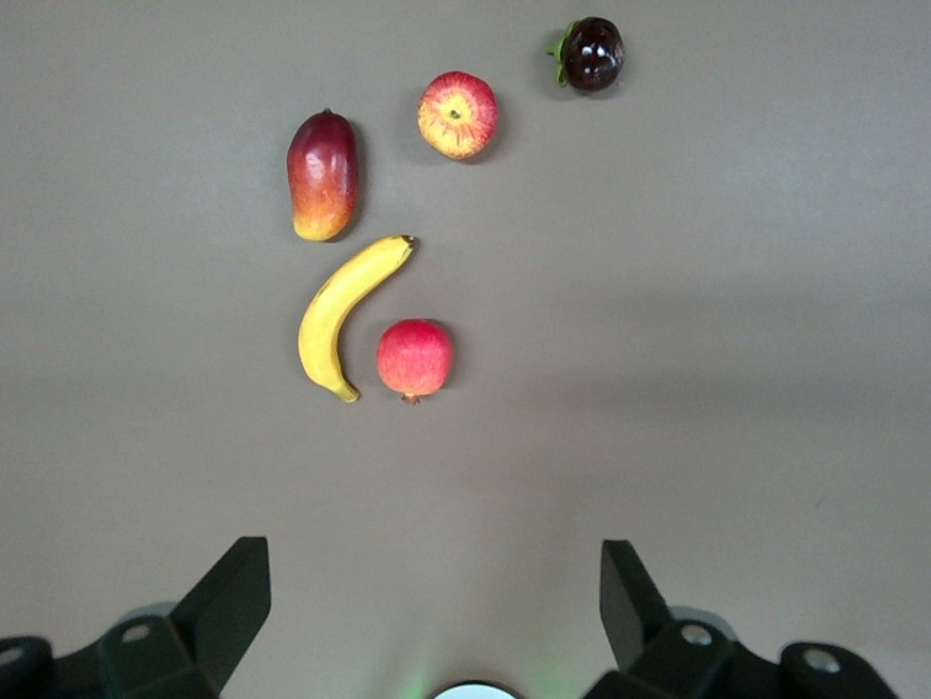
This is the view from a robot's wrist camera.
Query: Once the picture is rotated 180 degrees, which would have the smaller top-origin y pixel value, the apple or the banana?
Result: the banana
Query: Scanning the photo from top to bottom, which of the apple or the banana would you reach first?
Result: the apple
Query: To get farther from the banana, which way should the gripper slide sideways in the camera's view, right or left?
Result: right
